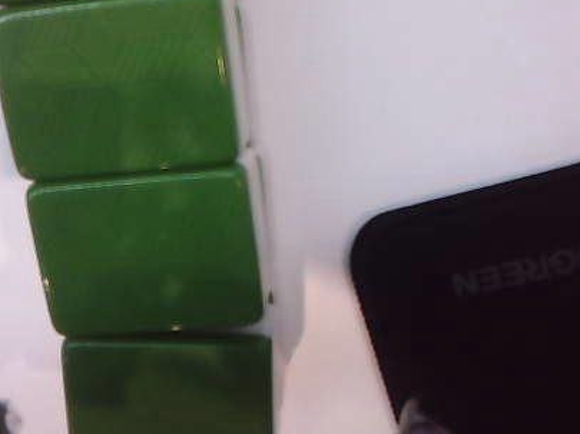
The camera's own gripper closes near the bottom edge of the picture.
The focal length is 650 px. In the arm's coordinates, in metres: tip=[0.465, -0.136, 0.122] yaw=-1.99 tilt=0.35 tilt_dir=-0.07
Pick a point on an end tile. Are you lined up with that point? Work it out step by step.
End tile: at (168, 407)
Where the gripper would land: (237, 335)
Offset right in the picture: about -0.015 m
Offset up in the picture: about -0.016 m
Picture right, in the arm's axes = (cos(yaw), sin(yaw)) = (cos(-1.99), sin(-1.99)) = (-0.407, -0.913)
Picture up, in the arm's axes = (-sin(yaw), cos(yaw)) = (0.913, -0.407)
Move = offset right * picture right + offset up * picture up = -0.015 * (-0.407, -0.913) + (-0.016) * (0.913, -0.407) = (-0.009, 0.020) m
Goal = tip + move = (0.465, -0.136) + (-0.009, 0.020) = (0.456, -0.116) m
Length of the move = sqrt((-0.009)^2 + 0.020^2) = 0.022 m
Lined up (within 0.02 m)? 0.022 >= 0.02, so no
